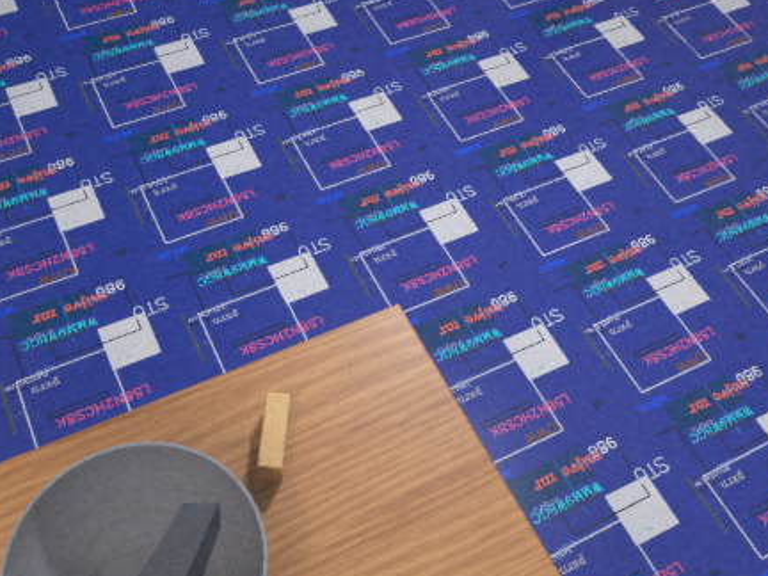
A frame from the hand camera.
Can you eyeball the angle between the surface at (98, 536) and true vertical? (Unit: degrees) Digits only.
38
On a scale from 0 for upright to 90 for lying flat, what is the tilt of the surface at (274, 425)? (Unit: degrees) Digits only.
90
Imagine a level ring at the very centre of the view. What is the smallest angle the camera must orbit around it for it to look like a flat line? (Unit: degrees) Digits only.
57
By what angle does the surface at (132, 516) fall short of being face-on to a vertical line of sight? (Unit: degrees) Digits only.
52
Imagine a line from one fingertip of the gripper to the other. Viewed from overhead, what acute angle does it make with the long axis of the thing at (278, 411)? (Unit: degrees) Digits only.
87
